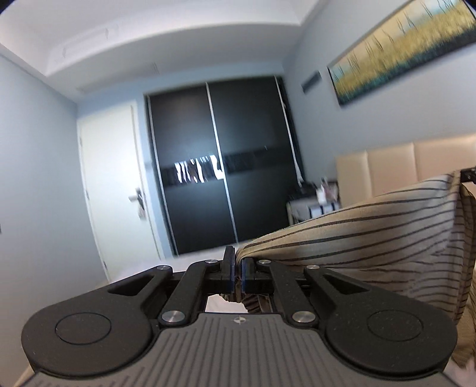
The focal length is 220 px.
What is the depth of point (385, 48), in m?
0.94
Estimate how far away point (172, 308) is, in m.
0.06
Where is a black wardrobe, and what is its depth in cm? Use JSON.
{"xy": [237, 124], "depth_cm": 250.5}
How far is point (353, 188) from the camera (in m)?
1.63
